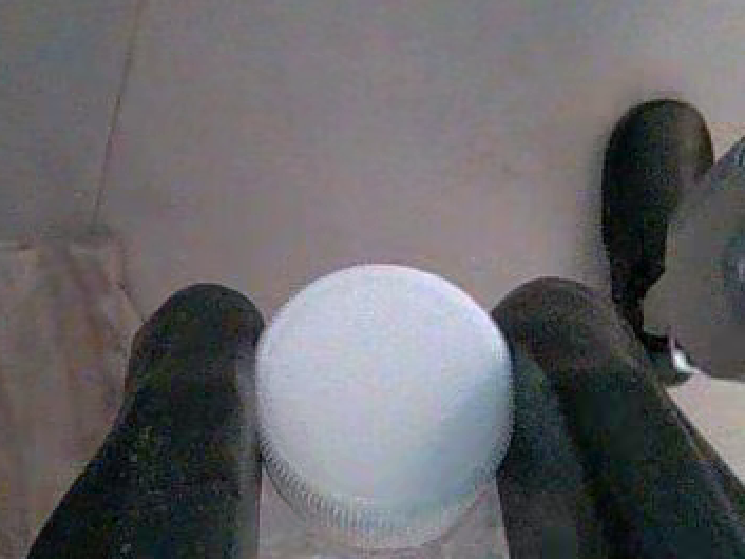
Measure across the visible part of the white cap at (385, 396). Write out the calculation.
Physical span ≈ 2.8 cm
Edges: (385, 266), (385, 547)
Span in pixels = 547 - 266 = 281 px
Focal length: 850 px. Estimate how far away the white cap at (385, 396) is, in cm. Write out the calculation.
Depth = focal length · physical span / span in pixels = 850 · 2.8 / 281 = 8.5 cm
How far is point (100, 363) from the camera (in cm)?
64.3
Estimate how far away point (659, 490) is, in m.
0.064
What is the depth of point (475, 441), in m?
0.083
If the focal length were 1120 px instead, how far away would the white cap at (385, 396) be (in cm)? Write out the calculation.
Depth = focal length · physical span / span in pixels = 1120 · 2.8 / 281 = 11.2 cm
